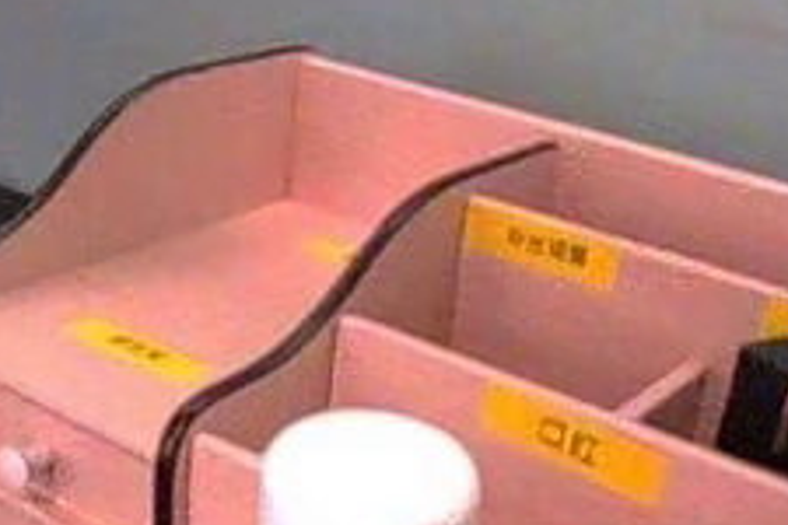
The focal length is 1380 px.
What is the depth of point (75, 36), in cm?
67.9
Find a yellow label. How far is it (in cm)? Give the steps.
Pixel: (555, 432)
Edge pixels: (485, 400), (663, 483)
Span in pixels = √((663 − 485)² + (483 − 400)²) = 196 px
Real span ≈ 4.9 cm
Distance = focal length × real span ÷ span in pixels = 1380 × 4.9 ÷ 196 = 34.5 cm
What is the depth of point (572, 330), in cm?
39.5
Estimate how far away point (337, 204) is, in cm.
50.0
